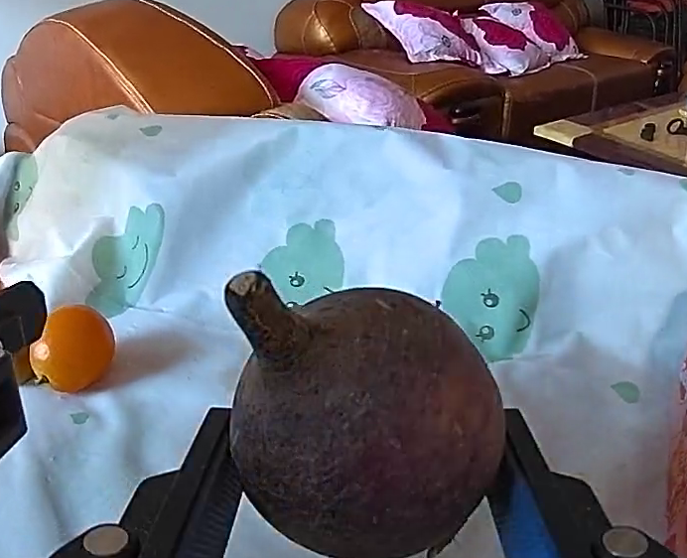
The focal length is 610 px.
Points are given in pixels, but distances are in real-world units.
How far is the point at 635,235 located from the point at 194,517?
243 mm

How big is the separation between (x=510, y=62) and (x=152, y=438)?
254.4 centimetres

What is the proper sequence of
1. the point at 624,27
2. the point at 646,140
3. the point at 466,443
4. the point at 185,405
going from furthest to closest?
the point at 624,27, the point at 646,140, the point at 185,405, the point at 466,443

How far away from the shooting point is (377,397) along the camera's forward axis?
9.1 cm

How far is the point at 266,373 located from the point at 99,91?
1228mm

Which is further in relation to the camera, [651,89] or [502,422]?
[651,89]

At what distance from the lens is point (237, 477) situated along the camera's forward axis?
0.11 metres

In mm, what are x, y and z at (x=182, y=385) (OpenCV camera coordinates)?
(-69, 46, 251)

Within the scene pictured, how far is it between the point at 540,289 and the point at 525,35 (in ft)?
8.96

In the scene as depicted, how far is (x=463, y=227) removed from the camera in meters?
0.28

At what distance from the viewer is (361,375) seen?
0.305 feet

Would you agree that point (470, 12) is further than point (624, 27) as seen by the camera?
No

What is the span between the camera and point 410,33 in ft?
7.42

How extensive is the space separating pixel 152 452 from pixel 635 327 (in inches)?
8.41

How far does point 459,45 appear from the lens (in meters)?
2.26

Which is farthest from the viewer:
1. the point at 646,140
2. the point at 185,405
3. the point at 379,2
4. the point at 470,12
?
the point at 470,12

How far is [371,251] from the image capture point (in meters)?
0.29

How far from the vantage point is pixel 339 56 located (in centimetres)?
232.5

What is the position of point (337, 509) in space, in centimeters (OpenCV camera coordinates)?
(-0.1, 3.6, 9.0)

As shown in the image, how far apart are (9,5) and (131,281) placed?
6.982ft

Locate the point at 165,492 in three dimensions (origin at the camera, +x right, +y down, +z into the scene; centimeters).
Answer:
(-2.8, 3.3, 8.7)

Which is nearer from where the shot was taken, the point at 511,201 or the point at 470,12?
the point at 511,201

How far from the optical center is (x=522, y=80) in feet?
7.74
